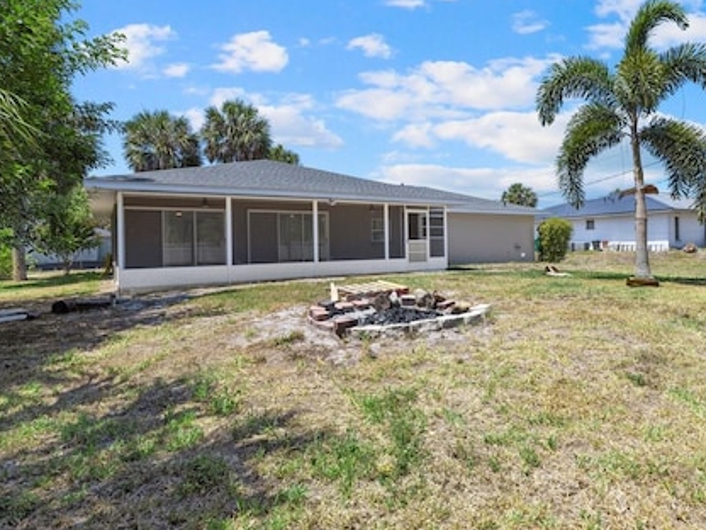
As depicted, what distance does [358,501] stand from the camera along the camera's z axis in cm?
341

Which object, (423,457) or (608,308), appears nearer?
(423,457)

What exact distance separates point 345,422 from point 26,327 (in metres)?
8.60

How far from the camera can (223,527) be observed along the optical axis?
3.29 m

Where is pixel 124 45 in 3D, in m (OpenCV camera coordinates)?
(-4.74, -4.66, 11.82)

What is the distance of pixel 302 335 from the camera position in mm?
7556

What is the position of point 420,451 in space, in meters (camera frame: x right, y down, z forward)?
(0.52, 1.39, 3.98)

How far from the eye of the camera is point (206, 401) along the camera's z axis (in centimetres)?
544

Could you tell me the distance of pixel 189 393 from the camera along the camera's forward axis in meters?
5.75

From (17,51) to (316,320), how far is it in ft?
21.5

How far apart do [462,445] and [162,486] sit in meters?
2.12

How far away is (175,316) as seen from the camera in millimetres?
10430

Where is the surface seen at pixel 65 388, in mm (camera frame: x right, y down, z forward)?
(-3153, 1361, 6467)

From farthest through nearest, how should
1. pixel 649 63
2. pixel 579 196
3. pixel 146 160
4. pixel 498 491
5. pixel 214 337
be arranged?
pixel 146 160 → pixel 579 196 → pixel 649 63 → pixel 214 337 → pixel 498 491

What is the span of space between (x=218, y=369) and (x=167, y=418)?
4.63 feet

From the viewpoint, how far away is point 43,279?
25.4 metres

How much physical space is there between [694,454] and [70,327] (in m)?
10.2

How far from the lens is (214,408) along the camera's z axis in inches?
206

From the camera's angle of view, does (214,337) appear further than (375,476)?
Yes

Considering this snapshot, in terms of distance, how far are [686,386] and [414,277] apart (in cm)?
1040

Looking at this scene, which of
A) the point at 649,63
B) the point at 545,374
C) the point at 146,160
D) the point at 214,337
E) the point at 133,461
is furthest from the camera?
the point at 146,160

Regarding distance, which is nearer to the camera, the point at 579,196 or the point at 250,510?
the point at 250,510

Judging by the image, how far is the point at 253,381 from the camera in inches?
233
